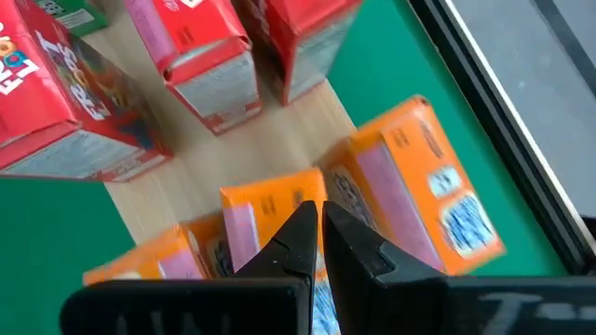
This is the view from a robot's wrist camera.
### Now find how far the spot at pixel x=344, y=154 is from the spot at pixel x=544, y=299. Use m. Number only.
0.100

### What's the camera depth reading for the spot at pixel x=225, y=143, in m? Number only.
0.242

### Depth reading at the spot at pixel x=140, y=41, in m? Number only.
0.244

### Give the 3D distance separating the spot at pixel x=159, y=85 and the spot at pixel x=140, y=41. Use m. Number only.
0.040

